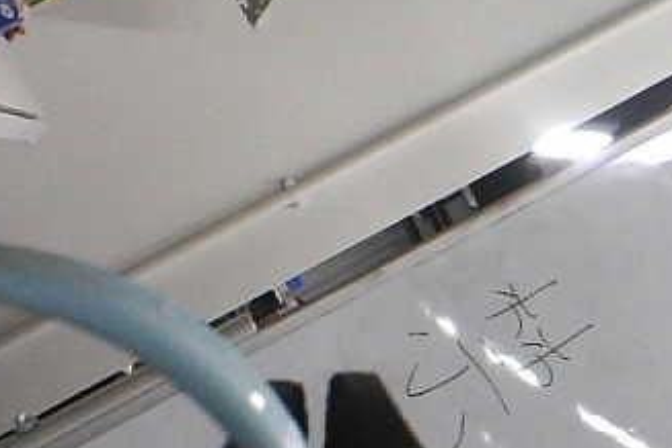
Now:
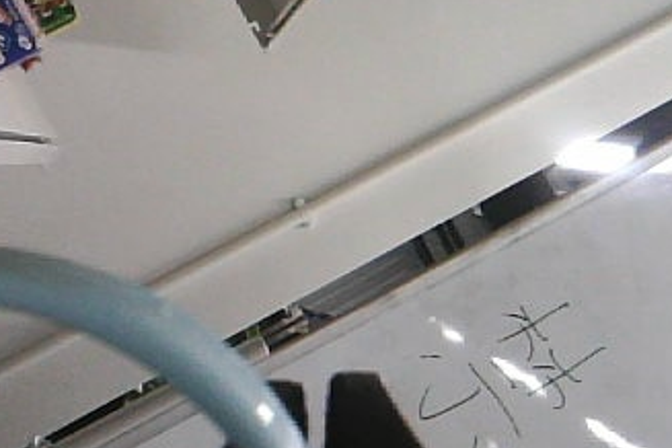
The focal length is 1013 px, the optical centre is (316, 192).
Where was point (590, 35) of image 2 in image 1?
[581, 16]
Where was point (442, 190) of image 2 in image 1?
[432, 170]
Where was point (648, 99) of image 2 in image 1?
[639, 80]
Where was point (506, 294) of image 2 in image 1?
[494, 272]
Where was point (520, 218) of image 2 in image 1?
[509, 196]
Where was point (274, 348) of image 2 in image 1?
[262, 326]
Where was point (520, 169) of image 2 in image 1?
[511, 150]
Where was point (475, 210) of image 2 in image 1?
[465, 191]
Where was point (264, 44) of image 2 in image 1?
[252, 21]
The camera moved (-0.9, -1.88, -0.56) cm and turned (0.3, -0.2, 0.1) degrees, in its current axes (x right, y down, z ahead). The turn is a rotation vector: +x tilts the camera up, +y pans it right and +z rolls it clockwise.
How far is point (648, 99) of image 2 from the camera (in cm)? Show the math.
Same point in image 1: (639, 80)
Lens distortion: small
Without the rotation = (639, 80) rotated by (-0.3, 0.2, -0.1) degrees = (643, 85)
Parallax in y = 85 - 99 = -14 px
Pixels from centre = 85 - 192 = -107 px
Depth = (focal length * move down - pixels from centre * move ahead) / parallax = (1013 * (-1.88) - (-107) * (-0.56)) / (-14) = (-1904.44 - 59.92) / (-14) = -1964.36 / (-14) = 140.3 cm
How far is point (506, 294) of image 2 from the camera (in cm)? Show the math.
Same point in image 1: (494, 272)
Lens distortion: small
Without the rotation = (494, 272) rotated by (-0.3, 0.2, -0.1) degrees = (498, 277)
Parallax in y = 277 - 294 = -17 px
Pixels from centre = 277 - 192 = 85 px
Depth = (focal length * move down - pixels from centre * move ahead) / parallax = (1013 * (-1.88) - 85 * (-0.56)) / (-17) = (-1904.44 - (-47.6)) / (-17) = -1856.84 / (-17) = 109.2 cm
